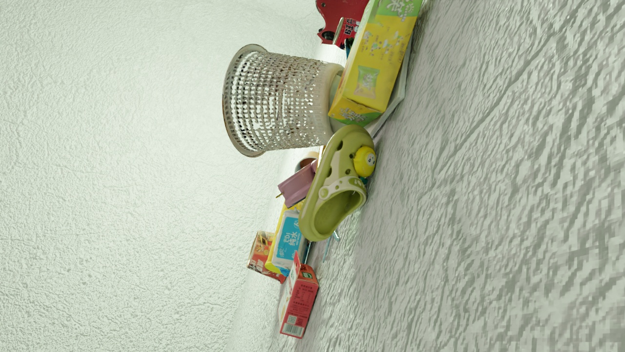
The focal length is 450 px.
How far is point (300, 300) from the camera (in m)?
0.807
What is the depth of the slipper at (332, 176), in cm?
67.4
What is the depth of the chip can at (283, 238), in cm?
115.9
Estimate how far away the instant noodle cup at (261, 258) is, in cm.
123.5
